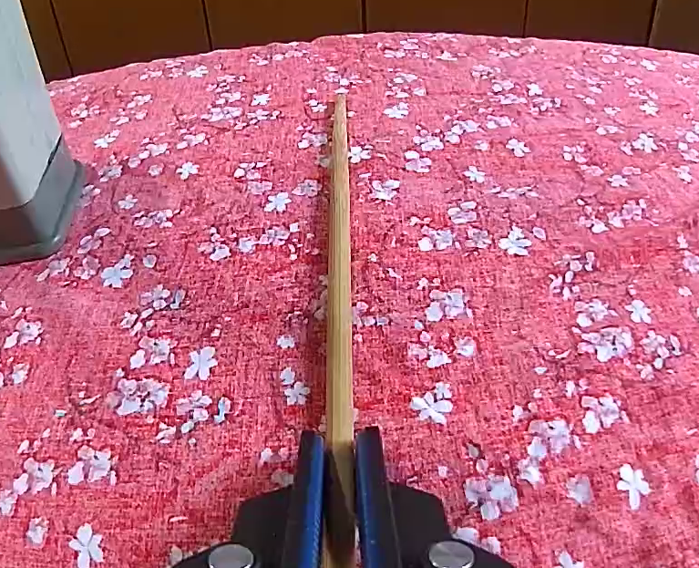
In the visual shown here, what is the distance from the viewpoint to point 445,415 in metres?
0.14

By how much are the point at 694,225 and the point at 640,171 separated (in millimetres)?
36

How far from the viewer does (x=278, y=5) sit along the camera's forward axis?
1237 millimetres

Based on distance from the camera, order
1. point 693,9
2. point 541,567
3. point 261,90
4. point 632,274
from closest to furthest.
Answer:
point 541,567 < point 632,274 < point 261,90 < point 693,9

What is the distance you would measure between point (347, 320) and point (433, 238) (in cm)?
4.7

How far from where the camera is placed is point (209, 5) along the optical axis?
121.5 cm

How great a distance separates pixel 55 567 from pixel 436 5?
1.42m

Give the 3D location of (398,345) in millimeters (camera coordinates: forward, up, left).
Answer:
(153, -17, -13)

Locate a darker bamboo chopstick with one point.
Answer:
[339, 263]

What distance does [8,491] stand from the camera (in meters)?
0.12

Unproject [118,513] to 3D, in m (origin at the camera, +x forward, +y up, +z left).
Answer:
(0.120, -0.055, 0.056)

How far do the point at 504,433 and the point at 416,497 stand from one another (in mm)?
45

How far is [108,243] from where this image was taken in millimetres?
187

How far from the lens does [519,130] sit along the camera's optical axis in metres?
0.23

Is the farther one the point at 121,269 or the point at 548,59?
the point at 548,59

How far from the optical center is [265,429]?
13.6cm

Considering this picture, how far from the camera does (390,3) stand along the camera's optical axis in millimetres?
1258

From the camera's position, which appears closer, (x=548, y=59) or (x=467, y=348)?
(x=467, y=348)
